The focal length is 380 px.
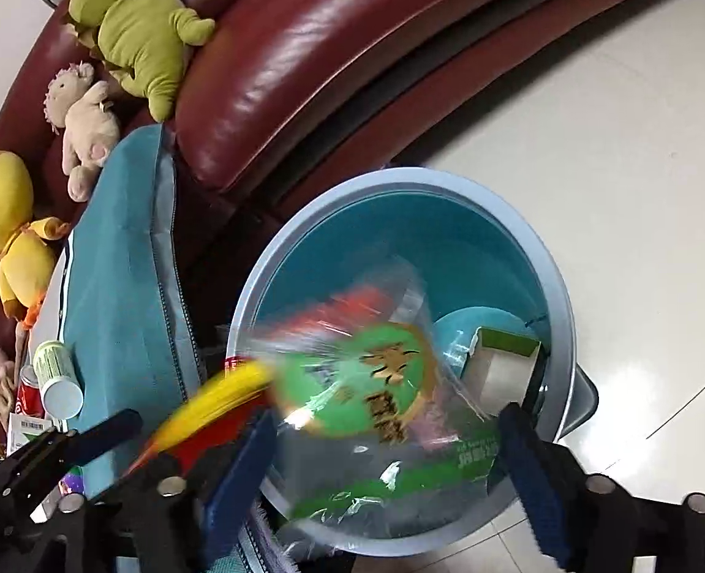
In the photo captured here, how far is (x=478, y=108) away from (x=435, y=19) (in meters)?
0.34

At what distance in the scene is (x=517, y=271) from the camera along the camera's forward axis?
233 millimetres

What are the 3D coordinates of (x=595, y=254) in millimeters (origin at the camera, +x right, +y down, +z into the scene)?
(393, -60, 522)

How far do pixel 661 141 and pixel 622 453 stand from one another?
567 mm

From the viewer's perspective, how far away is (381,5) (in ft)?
1.35

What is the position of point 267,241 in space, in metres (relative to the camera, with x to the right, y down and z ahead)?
(-0.159, -0.085, 0.693)

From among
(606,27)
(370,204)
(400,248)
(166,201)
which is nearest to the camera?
(370,204)

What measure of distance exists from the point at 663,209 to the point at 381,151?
1.663 ft

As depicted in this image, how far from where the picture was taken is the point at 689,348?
392 millimetres

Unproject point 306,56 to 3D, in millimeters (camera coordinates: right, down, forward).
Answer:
(-69, -315, 444)

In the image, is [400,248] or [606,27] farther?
[606,27]

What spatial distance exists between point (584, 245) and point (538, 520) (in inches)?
23.36

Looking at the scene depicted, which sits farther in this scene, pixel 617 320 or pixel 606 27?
pixel 606 27

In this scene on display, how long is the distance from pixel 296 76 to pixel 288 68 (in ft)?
0.06

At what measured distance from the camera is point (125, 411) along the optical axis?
0.638 ft

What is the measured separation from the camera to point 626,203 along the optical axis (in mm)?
510

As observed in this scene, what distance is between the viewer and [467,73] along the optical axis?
549 millimetres

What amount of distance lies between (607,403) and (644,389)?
0.06m

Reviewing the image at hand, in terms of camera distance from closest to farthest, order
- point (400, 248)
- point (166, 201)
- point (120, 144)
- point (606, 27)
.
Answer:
point (400, 248)
point (166, 201)
point (120, 144)
point (606, 27)

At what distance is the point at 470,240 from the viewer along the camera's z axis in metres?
0.26

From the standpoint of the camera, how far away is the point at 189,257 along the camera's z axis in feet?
1.99

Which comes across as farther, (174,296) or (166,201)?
(166,201)

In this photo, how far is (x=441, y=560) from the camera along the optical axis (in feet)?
1.65
